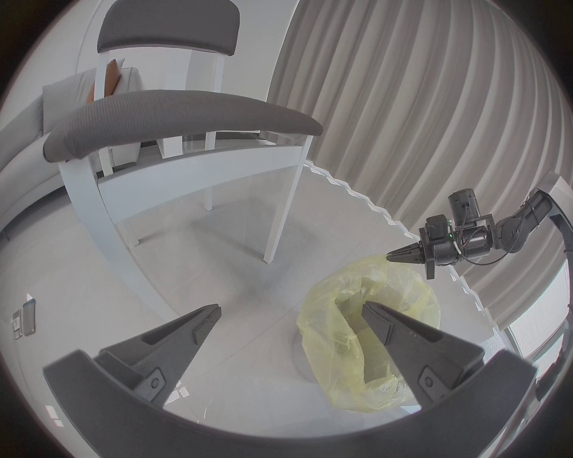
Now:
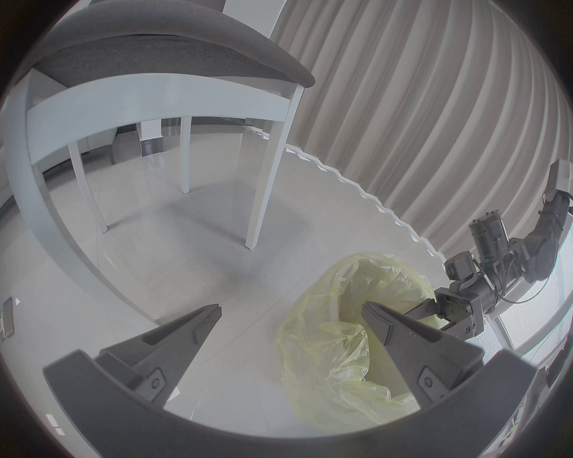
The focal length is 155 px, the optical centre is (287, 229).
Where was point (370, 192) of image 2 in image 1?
[380, 205]
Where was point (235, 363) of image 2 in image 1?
[254, 359]
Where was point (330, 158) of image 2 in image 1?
[340, 172]
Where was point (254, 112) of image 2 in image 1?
[273, 165]
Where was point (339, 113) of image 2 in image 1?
[349, 128]
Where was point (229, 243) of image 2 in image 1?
[249, 257]
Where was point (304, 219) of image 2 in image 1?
[315, 235]
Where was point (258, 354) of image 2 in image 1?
[273, 353]
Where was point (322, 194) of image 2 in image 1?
[333, 209]
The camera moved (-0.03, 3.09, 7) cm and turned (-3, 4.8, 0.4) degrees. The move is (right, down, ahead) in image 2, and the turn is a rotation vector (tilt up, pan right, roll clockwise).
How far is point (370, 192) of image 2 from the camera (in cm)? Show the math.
Match in image 1: (380, 205)
Lens distortion: too large to triangulate
Estimated depth ≈ 117.7 cm
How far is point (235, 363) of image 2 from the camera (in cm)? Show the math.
Match in image 1: (254, 359)
Lens distortion: too large to triangulate
Estimated depth ≈ 24.1 cm
